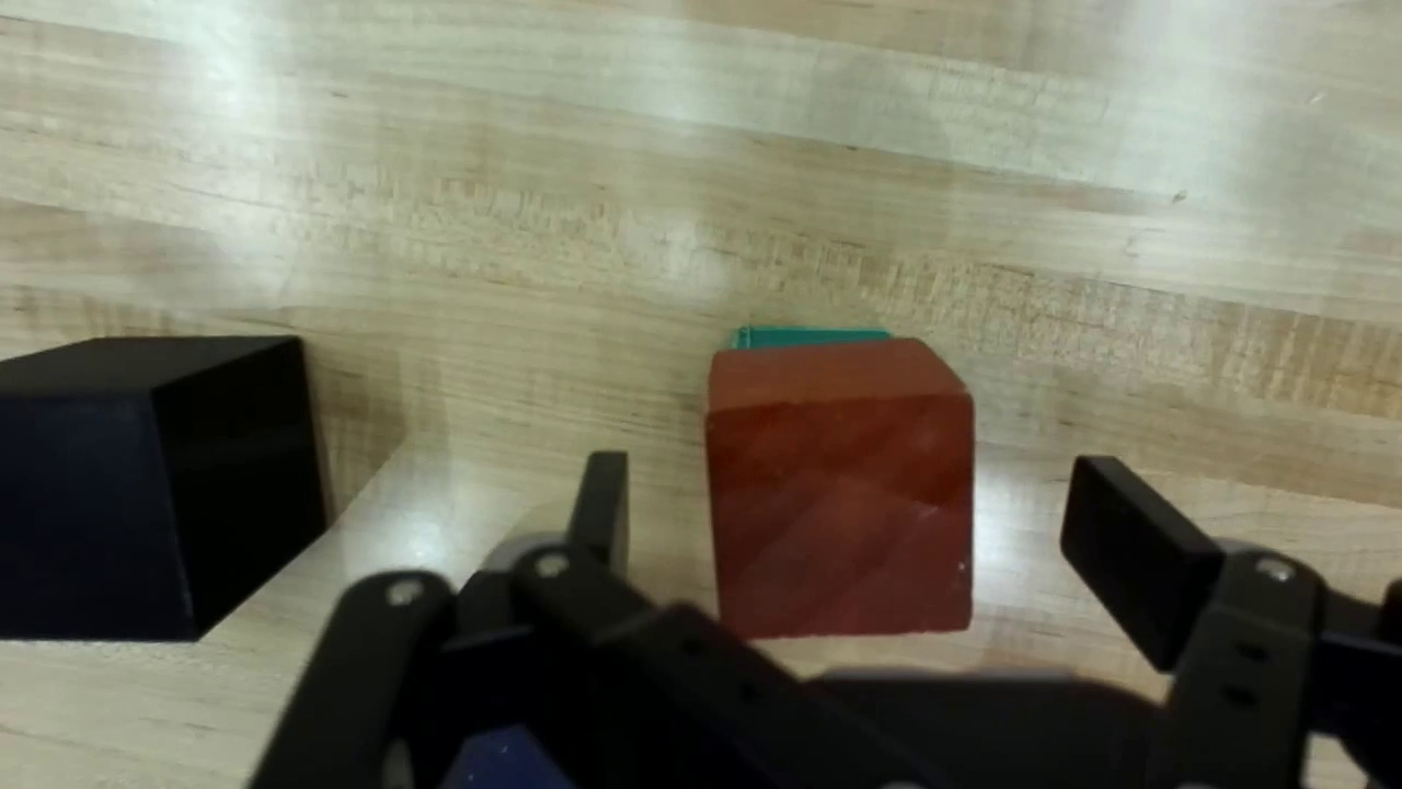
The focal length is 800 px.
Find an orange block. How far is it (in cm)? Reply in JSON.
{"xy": [841, 515], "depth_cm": 14.5}
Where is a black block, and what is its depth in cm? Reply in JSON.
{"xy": [108, 493], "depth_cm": 19.1}
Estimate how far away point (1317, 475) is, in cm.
24.1
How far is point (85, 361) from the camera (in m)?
0.219
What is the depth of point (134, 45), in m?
0.232
